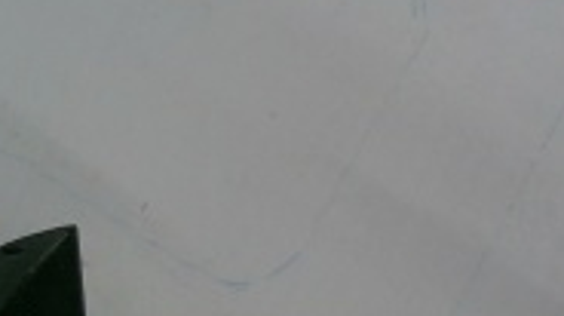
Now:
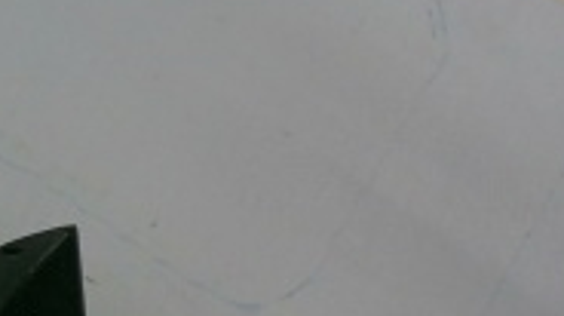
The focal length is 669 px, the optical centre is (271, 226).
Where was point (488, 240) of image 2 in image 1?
[472, 214]
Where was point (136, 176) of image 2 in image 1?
[126, 161]
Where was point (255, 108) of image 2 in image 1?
[241, 92]
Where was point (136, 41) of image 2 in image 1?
[124, 30]
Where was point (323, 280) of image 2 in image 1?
[310, 257]
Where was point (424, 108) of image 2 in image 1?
[406, 87]
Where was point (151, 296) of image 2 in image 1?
[143, 276]
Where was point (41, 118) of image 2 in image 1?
[33, 107]
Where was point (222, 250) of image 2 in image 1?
[211, 230]
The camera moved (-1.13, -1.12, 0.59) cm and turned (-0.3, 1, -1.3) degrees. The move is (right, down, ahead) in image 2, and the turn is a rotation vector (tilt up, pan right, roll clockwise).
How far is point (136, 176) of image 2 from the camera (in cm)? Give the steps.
Same point in image 1: (126, 161)
Lens distortion: small
Corrected for the turn = (126, 161) rotated by (0.3, -1, 1.3) degrees = (115, 154)
Parallax in y = 154 - 176 = -22 px
Pixels from centre = 154 - 226 = -72 px
Depth = (focal length · move down - pixels from centre · move ahead) / parallax = (669 · (-1.12) - (-72) · 0.59) / (-22) = (-749.28 - (-42.48)) / (-22) = -706.8 / (-22) = 32.1 cm
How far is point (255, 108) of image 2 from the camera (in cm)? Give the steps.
Same point in image 1: (241, 92)
Lens distortion: small
Corrected for the turn = (241, 92) rotated by (0.3, -1, 1.3) degrees = (232, 87)
Parallax in x = 232 - 255 = -23 px
Pixels from centre = 232 - 271 = -39 px
Depth = (focal length · move right - pixels from centre · move ahead) / parallax = (669 · (-1.13) - (-39) · 0.59) / (-23) = (-755.97 - (-23.01)) / (-23) = -732.96 / (-23) = 31.9 cm
